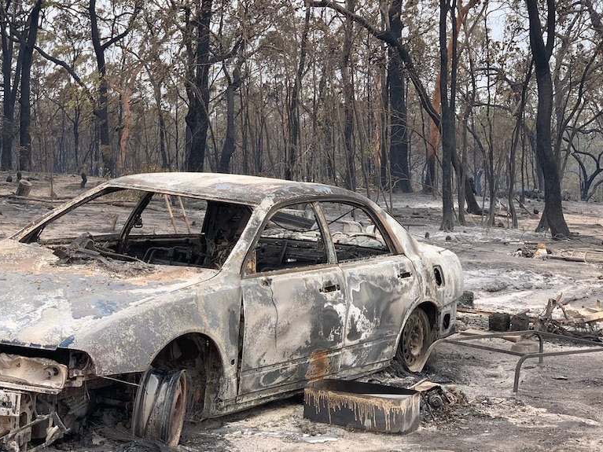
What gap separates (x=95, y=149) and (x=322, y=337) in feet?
182

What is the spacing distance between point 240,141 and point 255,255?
182ft

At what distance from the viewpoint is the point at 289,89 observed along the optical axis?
2003 cm

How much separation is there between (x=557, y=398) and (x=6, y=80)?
38.3 m

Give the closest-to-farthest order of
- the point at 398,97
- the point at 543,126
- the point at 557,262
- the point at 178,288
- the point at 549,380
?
1. the point at 178,288
2. the point at 549,380
3. the point at 557,262
4. the point at 543,126
5. the point at 398,97

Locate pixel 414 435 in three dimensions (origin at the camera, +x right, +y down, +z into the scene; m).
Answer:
(0.66, 1.21, 5.02)

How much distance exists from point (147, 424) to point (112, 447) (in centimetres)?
20

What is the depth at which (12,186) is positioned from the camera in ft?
82.2

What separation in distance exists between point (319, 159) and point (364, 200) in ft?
58.3

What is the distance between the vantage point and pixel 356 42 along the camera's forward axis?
2149 centimetres

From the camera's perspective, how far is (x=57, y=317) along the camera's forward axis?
4026 mm

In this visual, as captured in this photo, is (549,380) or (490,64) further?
(490,64)

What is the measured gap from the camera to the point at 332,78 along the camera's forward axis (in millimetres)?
18947

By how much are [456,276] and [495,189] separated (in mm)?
14617

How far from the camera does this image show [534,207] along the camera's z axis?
32.1 m

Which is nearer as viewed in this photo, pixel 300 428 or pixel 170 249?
pixel 300 428

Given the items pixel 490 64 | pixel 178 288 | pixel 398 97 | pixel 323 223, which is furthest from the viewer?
pixel 398 97

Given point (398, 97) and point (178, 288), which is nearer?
point (178, 288)

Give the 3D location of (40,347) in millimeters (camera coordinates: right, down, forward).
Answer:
(-1167, 545, 3852)

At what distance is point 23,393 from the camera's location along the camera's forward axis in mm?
3822

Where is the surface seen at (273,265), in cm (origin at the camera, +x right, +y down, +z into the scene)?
(-21, 30, 654)

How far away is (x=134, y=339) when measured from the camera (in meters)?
4.09

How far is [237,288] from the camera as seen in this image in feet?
15.7
